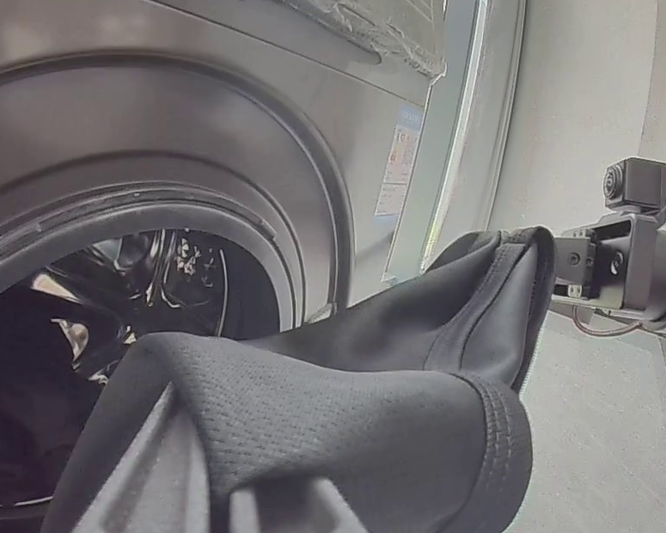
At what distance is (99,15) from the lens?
5.46 inches

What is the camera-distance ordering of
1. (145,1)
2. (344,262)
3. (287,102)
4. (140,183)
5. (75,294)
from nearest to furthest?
(145,1) → (140,183) → (287,102) → (344,262) → (75,294)

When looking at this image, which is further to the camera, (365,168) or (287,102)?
(365,168)

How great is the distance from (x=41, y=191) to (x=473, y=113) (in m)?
2.100

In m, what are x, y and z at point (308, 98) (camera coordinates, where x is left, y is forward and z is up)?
(0.013, 0.269, 0.104)

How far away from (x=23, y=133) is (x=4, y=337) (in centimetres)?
36.5

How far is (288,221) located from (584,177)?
87.55 inches

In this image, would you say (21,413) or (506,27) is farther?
(506,27)

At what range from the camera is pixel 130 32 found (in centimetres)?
15.4

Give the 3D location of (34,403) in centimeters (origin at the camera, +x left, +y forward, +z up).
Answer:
(26.5, 36.2, -14.5)

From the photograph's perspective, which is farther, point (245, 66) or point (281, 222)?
point (281, 222)

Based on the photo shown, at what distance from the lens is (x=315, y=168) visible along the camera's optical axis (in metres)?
0.312

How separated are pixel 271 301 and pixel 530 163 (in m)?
2.199

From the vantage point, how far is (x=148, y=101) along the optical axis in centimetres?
18.4

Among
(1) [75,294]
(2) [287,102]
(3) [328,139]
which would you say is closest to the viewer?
(2) [287,102]

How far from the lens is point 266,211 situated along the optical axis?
0.293 metres

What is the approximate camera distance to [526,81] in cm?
210.9

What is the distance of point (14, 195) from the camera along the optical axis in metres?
0.151

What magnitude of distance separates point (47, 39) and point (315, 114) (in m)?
0.183

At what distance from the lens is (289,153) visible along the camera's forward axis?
284mm

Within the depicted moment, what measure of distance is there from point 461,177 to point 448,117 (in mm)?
285

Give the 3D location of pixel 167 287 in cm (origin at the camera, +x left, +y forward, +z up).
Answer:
(23.1, 61.5, -3.7)

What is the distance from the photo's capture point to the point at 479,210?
2240 millimetres
